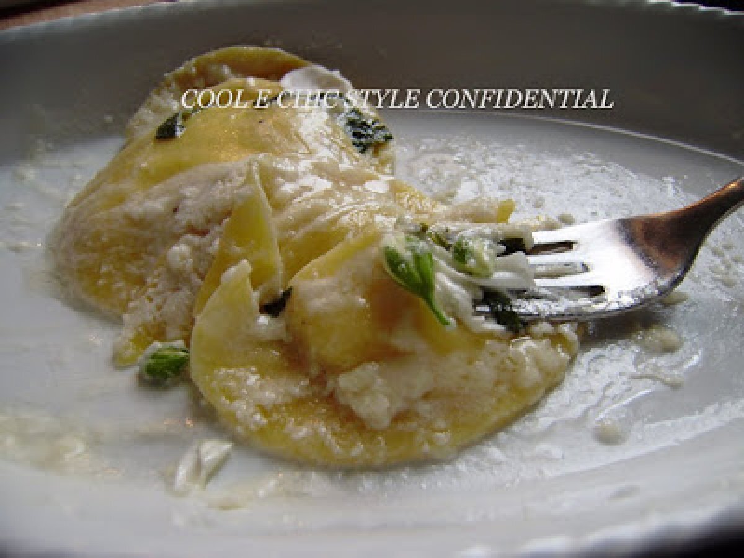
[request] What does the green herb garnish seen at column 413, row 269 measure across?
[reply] 1.1 centimeters.
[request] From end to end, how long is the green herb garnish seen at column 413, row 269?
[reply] 2.8 centimeters.
